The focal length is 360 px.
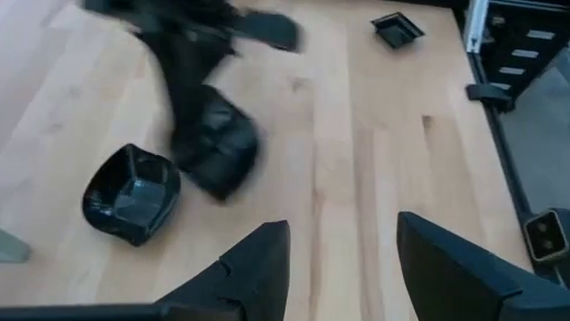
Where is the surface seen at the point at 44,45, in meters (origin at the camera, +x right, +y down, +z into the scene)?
(-0.305, -0.146, 0.469)

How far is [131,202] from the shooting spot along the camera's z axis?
341mm

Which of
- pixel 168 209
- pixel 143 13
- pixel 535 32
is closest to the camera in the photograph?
pixel 143 13

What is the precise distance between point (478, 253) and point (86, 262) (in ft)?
1.126

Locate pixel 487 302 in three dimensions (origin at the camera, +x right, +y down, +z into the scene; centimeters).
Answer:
(3.5, 2.5, 5.9)

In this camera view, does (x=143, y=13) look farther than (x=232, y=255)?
Yes

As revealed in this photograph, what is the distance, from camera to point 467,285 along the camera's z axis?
0.065 metres

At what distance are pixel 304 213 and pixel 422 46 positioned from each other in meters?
0.336

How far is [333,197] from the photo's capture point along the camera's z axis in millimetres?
379

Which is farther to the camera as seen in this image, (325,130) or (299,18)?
(299,18)

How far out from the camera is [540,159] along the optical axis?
4.728 feet

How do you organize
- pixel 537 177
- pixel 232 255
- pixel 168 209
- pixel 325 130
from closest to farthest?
pixel 232 255
pixel 168 209
pixel 325 130
pixel 537 177

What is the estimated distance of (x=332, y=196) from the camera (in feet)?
1.245

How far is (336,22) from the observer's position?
0.543 meters

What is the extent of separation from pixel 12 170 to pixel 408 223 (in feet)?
1.356

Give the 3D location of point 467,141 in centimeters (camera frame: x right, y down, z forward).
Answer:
(22.9, -2.4, 43.2)

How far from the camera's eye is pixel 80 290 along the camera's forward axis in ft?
1.032

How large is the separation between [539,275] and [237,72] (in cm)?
41.6

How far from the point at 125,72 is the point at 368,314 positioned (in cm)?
39.6

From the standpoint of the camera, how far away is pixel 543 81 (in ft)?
5.606

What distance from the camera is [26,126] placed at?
401 mm

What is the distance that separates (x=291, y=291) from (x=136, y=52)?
0.362m
